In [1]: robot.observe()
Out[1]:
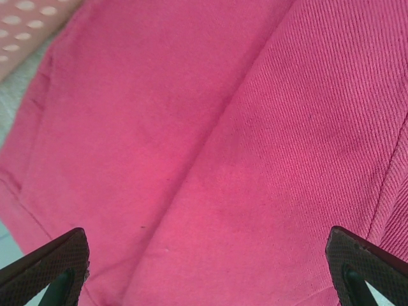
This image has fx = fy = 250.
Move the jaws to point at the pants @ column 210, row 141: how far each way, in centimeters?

right 0.3 centimetres; up 0.6 centimetres

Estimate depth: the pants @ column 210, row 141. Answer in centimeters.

16.7 centimetres

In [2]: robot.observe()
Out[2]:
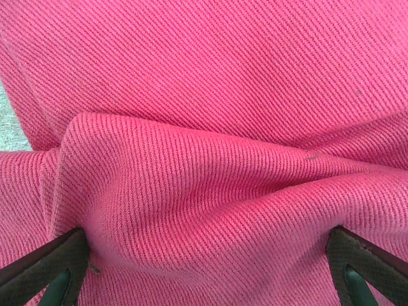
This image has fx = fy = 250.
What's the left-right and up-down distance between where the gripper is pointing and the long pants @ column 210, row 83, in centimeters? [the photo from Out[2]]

right 0.1 centimetres; up 5.5 centimetres

